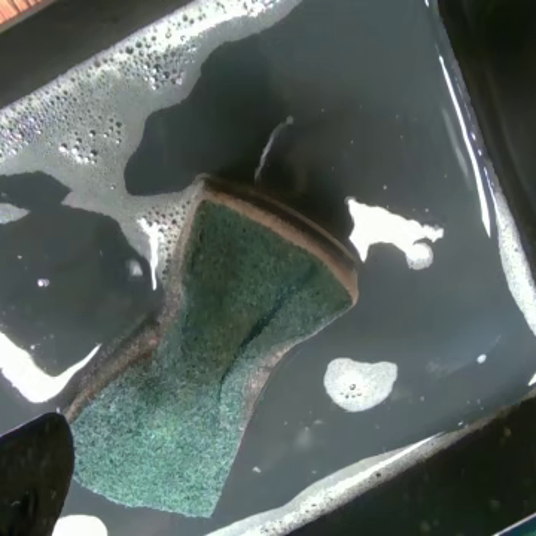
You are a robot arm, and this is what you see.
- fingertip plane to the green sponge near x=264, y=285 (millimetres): 43
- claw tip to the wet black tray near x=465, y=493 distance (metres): 0.102
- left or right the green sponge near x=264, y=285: left
